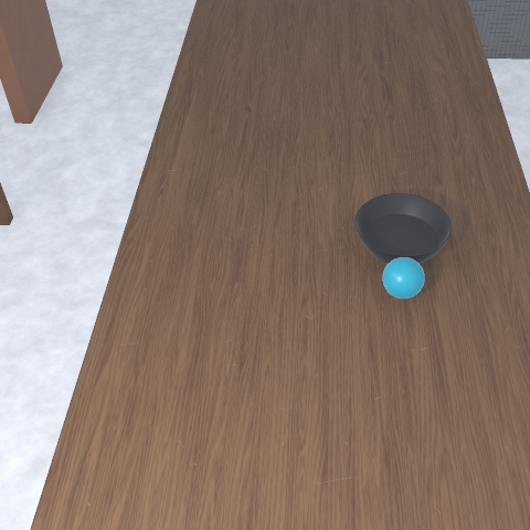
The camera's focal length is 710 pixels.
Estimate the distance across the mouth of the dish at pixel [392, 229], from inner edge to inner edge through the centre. 10.9 cm
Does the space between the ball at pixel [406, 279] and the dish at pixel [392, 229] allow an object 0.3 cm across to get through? Yes
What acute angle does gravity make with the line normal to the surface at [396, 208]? 61 degrees
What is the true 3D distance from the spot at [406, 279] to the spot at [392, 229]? 12.0 cm
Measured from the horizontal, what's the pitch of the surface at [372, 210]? 66 degrees
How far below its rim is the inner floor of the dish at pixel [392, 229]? 2.4 cm
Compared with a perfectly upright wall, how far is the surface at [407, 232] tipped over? 90 degrees
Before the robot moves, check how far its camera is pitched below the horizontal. 44 degrees
